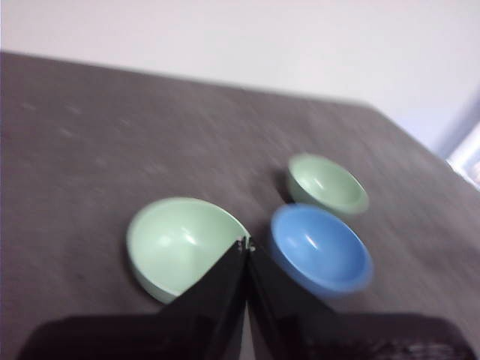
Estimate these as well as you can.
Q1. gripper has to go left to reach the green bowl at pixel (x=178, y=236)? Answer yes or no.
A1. yes

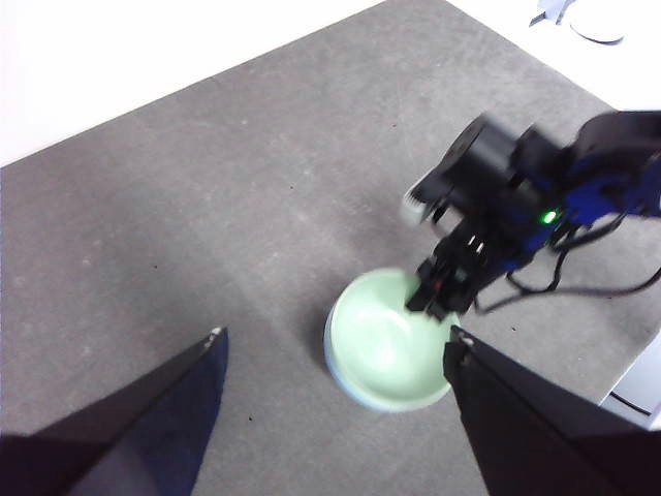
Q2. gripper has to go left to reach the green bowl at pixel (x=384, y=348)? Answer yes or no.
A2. no

